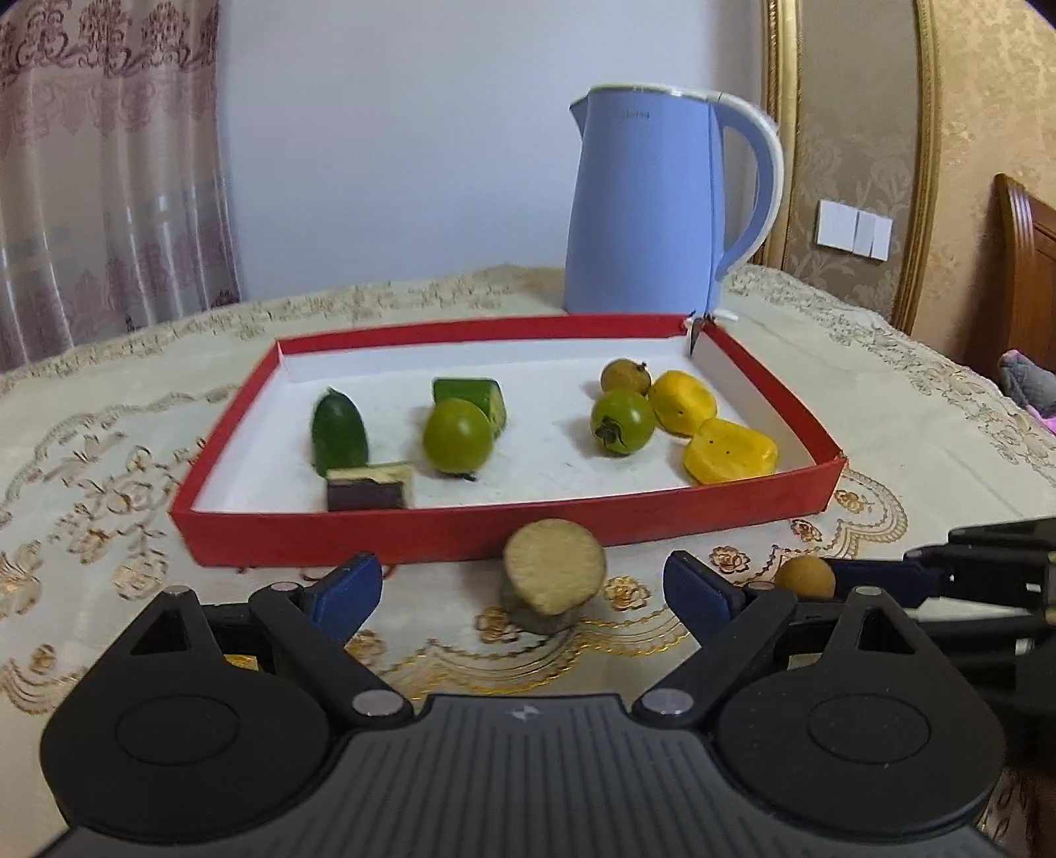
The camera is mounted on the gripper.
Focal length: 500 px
Prompt: Determine whether the green round fruit at pixel [456, 439] is narrower than 7.5 cm. True or false?
Response: True

Prompt: Checking: how far is the green round fruit at pixel [456, 439] from the blue kettle at pixel [647, 230] (cm)? No need to be exact.
Response: 28 cm

